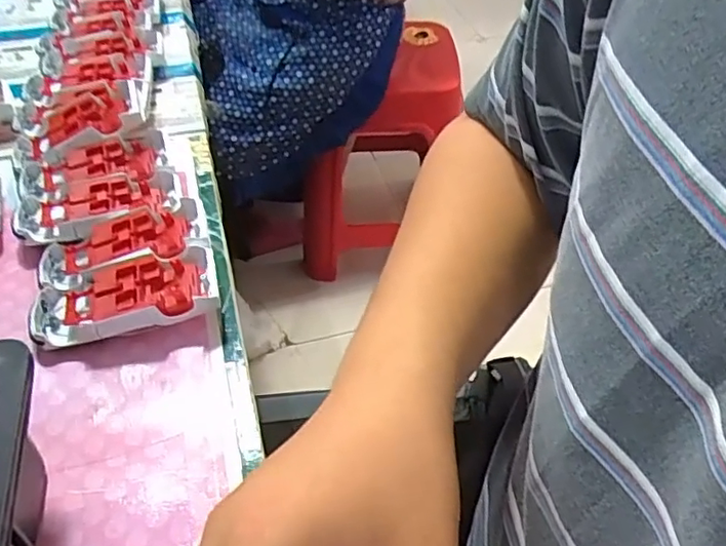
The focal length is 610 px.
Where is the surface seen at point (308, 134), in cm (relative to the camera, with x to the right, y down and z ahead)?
(-10.2, -25.5, 113.9)

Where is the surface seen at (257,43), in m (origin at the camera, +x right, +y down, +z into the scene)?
(-0.184, -0.401, 1.077)

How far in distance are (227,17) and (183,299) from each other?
2.885ft

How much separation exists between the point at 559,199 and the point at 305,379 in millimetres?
1013

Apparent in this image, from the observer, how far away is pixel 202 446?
38.6cm

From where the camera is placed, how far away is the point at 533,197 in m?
0.359

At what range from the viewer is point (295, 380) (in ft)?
4.262

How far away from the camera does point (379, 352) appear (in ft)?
0.849

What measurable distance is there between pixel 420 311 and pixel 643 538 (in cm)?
12.5

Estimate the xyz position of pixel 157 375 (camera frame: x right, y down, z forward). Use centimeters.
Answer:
(-13.9, 6.9, 41.7)

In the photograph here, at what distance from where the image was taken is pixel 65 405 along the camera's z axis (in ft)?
1.308

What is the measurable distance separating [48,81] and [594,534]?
2.067 feet

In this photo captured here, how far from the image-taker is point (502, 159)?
1.200ft

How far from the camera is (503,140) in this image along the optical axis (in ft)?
1.188

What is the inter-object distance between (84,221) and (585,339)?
0.389 meters

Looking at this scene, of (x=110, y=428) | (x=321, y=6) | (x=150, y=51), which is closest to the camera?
(x=110, y=428)

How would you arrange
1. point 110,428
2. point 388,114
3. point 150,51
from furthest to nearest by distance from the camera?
point 388,114, point 150,51, point 110,428

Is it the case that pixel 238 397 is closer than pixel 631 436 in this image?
No

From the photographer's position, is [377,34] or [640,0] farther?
[377,34]

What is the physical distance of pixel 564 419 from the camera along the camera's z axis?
25.6 centimetres

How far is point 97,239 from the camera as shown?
1.550 ft

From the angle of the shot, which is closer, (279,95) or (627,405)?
(627,405)

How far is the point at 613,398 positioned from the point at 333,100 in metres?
0.961
